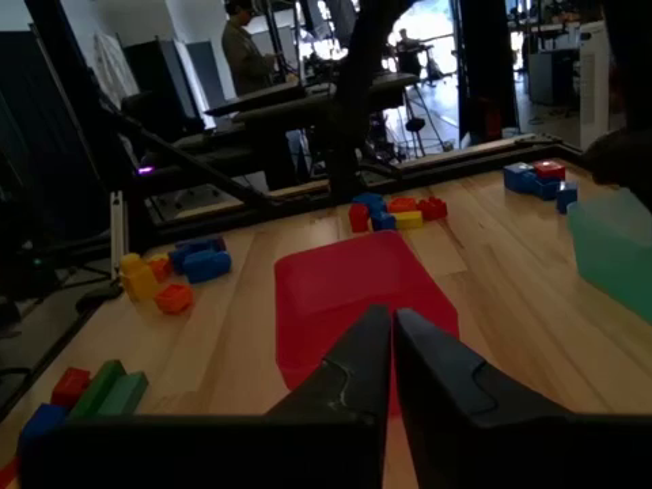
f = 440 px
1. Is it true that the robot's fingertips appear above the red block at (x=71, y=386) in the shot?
Yes.
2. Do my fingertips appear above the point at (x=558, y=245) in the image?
No.
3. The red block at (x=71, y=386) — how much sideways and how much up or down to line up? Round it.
Left by 26 cm, down by 19 cm.
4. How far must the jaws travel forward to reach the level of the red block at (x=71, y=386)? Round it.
22 cm.
